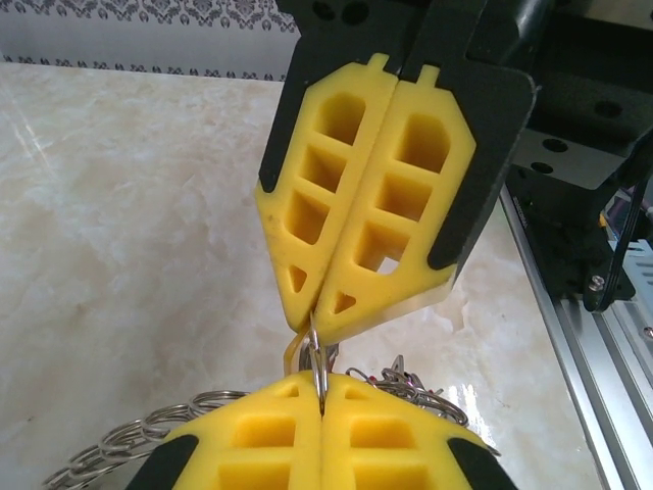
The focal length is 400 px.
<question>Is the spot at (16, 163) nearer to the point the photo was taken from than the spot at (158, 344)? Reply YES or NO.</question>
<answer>NO</answer>
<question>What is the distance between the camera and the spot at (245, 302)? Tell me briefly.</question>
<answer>I'd say 0.313 m.</answer>
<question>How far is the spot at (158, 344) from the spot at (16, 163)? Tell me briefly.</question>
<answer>Estimated: 0.283 m.</answer>
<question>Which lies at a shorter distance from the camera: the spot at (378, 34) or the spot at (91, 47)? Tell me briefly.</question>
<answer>Closer: the spot at (378, 34)</answer>
